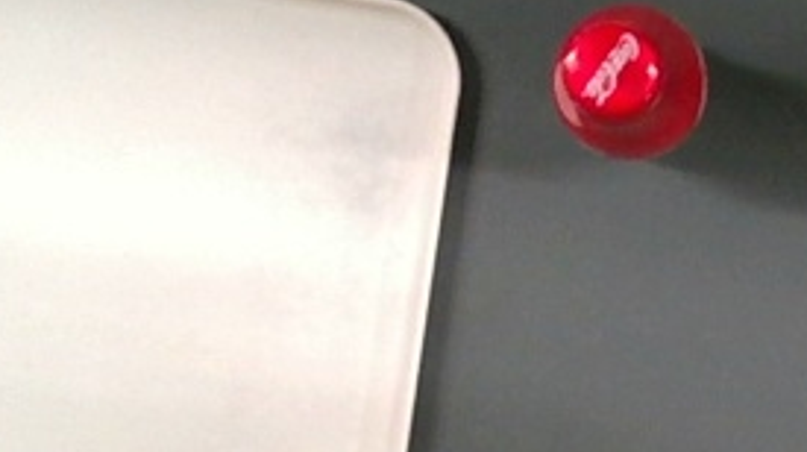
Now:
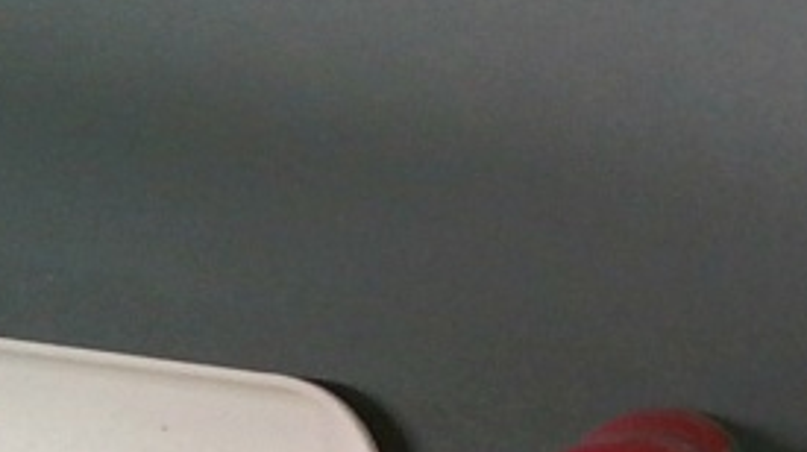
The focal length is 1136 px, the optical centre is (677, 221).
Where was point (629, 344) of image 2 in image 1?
out of view
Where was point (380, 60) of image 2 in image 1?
out of view
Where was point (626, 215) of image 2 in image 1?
out of view
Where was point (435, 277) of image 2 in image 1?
out of view
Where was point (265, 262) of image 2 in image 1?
out of view
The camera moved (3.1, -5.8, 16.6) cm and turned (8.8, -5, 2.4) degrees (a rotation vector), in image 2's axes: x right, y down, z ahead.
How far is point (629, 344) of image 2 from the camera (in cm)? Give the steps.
In image 1: out of view, so can't triangulate
Depth by eye: about 31.8 cm
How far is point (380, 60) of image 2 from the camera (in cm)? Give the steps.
In image 1: out of view, so can't triangulate
Depth by eye: about 33.0 cm
